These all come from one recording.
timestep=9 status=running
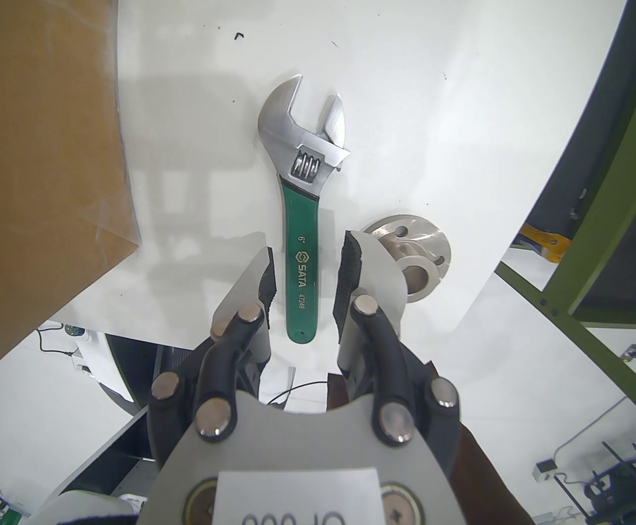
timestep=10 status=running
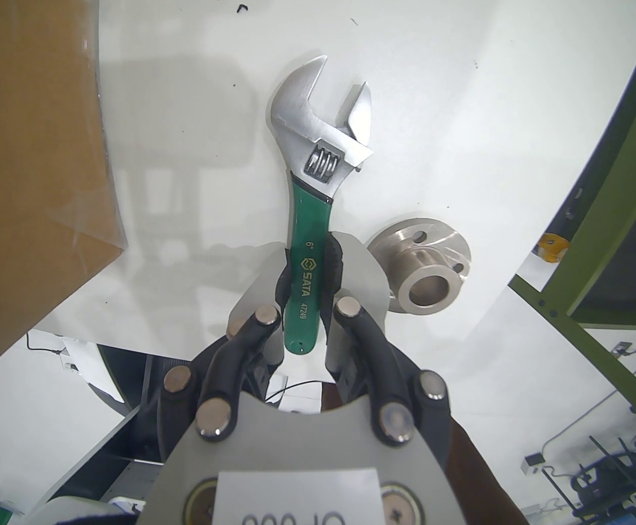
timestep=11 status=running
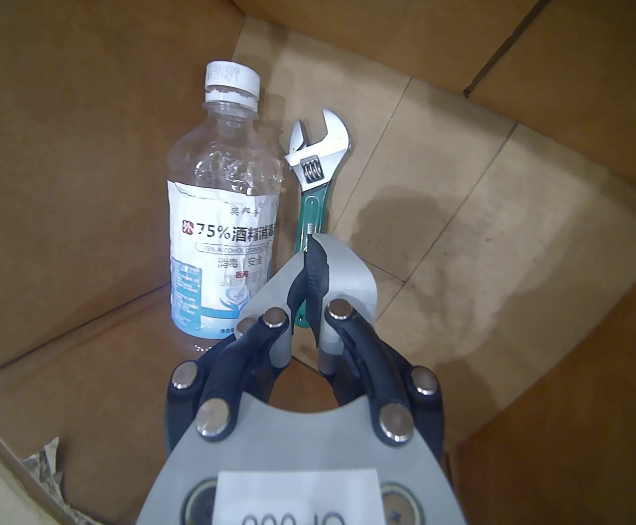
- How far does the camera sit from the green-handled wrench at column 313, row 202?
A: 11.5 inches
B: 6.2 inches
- B
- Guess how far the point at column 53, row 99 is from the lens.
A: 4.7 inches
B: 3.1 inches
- B
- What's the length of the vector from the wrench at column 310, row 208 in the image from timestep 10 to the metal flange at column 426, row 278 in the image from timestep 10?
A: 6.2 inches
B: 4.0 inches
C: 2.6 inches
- C
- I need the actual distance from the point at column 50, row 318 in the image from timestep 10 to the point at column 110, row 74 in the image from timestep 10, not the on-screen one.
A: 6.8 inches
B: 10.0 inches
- A
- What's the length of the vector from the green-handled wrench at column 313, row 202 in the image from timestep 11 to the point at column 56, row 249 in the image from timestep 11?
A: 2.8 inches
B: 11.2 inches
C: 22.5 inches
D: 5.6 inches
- D
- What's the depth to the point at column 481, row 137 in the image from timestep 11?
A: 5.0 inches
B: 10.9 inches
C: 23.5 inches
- A
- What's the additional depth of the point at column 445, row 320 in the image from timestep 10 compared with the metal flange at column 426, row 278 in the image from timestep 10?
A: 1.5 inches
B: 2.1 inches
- A
